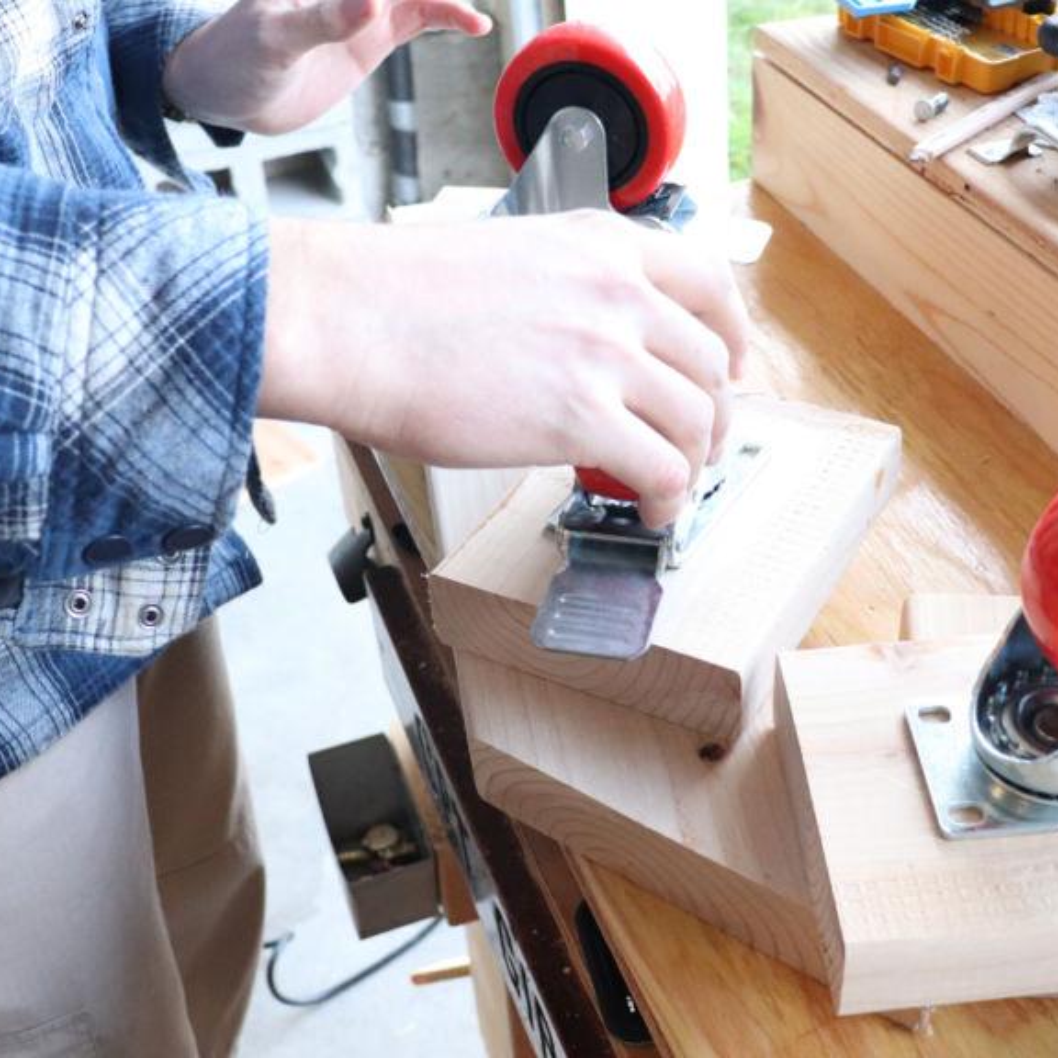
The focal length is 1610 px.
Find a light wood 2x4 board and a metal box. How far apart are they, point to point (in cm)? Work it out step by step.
Light wood 2x4 board: pixel (1047, 880), depth ≈ 44.2 cm
Metal box: pixel (360, 809), depth ≈ 88.9 cm
Offset across the image ≈ 26.0 cm
Depth offset = 88.9 − 44.2 = 44.7 cm
Total distance = √(offset across the image² + depth offset²) = √(26.0² + 44.7²) = 51.7 cm
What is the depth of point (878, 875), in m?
0.444
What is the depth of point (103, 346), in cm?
41.2
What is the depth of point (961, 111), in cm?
75.9
